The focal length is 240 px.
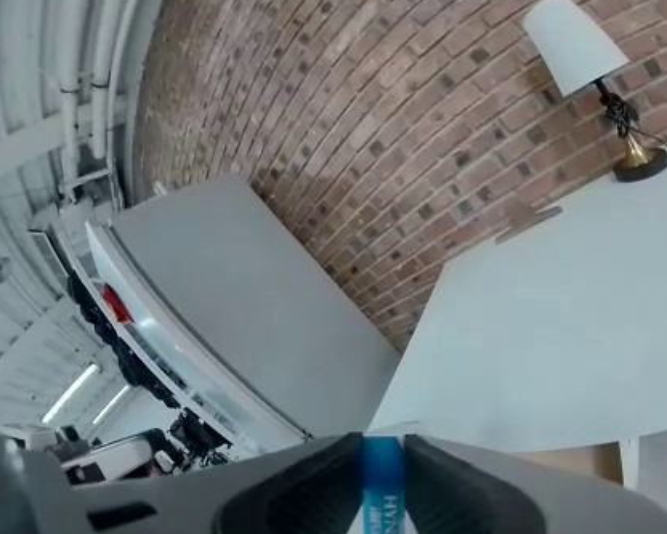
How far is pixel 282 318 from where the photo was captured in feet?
2.409

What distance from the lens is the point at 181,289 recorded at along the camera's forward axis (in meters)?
0.614

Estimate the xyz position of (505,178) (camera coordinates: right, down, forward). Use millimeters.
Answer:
(429, -249, 525)

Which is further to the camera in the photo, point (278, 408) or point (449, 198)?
point (449, 198)

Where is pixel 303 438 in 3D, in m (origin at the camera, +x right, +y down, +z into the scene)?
(-0.099, 0.457, 0.560)

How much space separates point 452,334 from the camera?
379 mm

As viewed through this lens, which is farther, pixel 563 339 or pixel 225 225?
pixel 225 225

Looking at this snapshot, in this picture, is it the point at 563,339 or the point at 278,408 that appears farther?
the point at 278,408

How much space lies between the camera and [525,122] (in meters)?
0.442

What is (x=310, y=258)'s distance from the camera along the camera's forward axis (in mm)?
927

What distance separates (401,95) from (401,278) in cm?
57.2

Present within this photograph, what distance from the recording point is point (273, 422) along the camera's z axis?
0.552 m

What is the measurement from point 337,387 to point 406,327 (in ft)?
1.313

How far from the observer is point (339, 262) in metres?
0.972

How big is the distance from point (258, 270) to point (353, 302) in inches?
17.10

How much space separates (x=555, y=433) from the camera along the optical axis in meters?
0.121

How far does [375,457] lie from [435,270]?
0.747 m
